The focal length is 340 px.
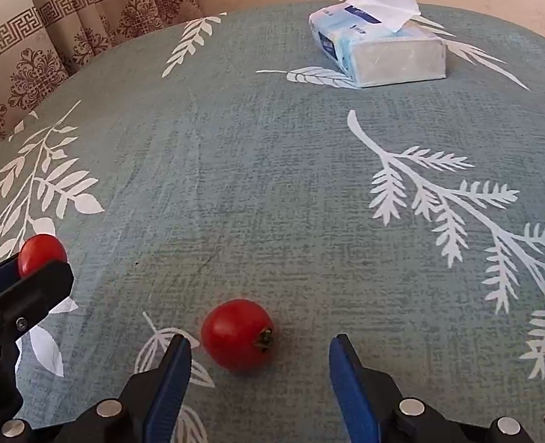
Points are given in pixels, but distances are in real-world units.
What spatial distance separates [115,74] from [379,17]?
1.188 feet

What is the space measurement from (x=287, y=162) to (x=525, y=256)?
0.500 feet

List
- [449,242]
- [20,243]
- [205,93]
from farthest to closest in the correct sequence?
1. [205,93]
2. [20,243]
3. [449,242]

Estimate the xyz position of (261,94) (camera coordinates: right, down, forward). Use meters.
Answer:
(-0.009, -0.109, 0.278)

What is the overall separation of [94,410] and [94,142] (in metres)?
0.291

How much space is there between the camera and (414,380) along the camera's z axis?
0.373 ft

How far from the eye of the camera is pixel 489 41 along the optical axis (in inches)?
12.36

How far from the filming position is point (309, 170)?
8.14 inches

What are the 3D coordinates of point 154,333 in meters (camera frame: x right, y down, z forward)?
(-0.057, 0.053, 0.149)

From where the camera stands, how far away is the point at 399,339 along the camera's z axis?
5.00 inches

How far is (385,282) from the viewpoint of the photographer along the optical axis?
0.480 ft

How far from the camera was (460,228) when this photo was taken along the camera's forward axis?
158 mm

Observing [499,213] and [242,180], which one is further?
[242,180]

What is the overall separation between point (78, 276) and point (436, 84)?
1.021ft

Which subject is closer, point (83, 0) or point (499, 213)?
point (499, 213)

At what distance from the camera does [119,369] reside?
0.138 m

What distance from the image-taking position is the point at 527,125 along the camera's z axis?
0.207 meters

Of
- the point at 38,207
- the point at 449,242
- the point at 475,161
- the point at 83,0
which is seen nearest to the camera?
the point at 449,242

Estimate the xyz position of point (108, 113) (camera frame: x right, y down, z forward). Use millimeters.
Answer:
(-178, -123, 332)

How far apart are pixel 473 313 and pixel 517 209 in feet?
0.256

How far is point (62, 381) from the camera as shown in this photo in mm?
136

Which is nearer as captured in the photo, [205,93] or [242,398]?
[242,398]

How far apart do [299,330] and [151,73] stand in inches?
15.07
